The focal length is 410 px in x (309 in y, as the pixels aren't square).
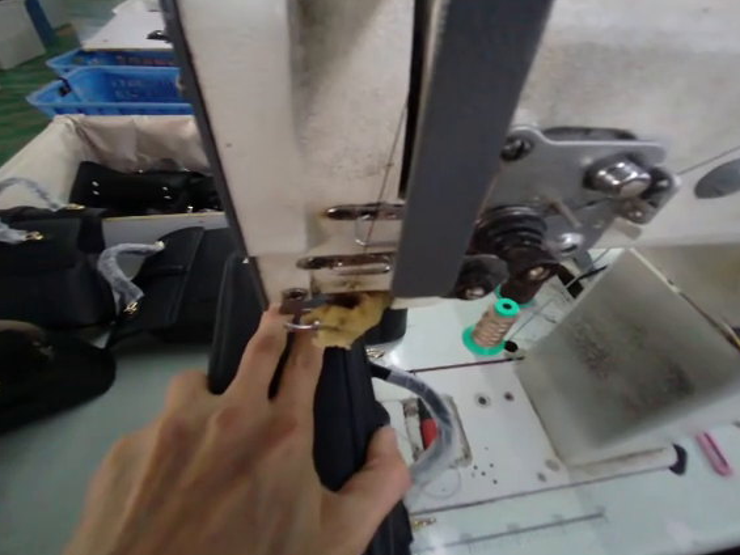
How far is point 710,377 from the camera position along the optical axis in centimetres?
29.7

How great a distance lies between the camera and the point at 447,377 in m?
0.61

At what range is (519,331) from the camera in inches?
25.59

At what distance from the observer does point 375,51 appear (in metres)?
0.07

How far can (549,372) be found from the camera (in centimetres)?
52.6

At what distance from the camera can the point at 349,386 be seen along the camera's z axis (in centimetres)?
24.0

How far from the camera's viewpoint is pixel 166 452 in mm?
175

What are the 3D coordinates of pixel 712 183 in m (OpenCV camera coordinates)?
(0.108, -0.038, 0.117)

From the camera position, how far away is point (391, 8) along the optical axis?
2.68 inches

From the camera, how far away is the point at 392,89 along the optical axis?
8.1 centimetres
